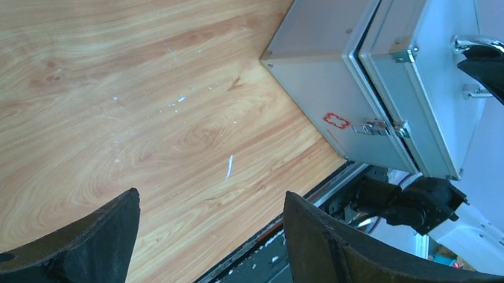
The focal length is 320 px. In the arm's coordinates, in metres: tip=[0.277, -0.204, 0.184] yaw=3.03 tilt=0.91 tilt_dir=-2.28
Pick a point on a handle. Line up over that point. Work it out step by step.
Handle: pixel (464, 42)
Spot straight below the gripper: (95, 148)
Error right in the picture: about 0.324 m
Error up in the picture: about 0.108 m
Picture right, in the arm's axes = (cos(yaw), sin(yaw)) = (cos(3.03), sin(3.03)) = (-0.994, 0.111)
Picture up, in the arm's axes = (-sin(yaw), cos(yaw)) = (-0.111, -0.994)
Move = error right * picture right + error up * picture up = 0.324 * (-0.994, 0.111) + 0.108 * (-0.111, -0.994) = (-0.334, -0.071) m
Goal = tip + move = (0.277, -0.204) + (-0.334, -0.071) = (-0.057, -0.275) m
Distance to move = sqrt((-0.334)^2 + (-0.071)^2) = 0.341 m
Lined up to begin with (within 0.02 m)? 0.341 >= 0.02, so no
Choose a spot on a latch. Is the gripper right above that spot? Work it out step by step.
Latch: pixel (375, 127)
Spot straight below the gripper: (95, 148)
Error right in the picture: about 0.309 m
Error up in the picture: about 0.015 m
Picture right, in the arm's axes = (cos(yaw), sin(yaw)) = (cos(3.03), sin(3.03)) = (-0.994, 0.111)
Picture up, in the arm's axes = (-sin(yaw), cos(yaw)) = (-0.111, -0.994)
Move = error right * picture right + error up * picture up = 0.309 * (-0.994, 0.111) + 0.015 * (-0.111, -0.994) = (-0.309, 0.019) m
Goal = tip + move = (0.277, -0.204) + (-0.309, 0.019) = (-0.032, -0.185) m
Distance to move = sqrt((-0.309)^2 + 0.019^2) = 0.310 m
Lined up (within 0.02 m)? 0.310 >= 0.02, so no
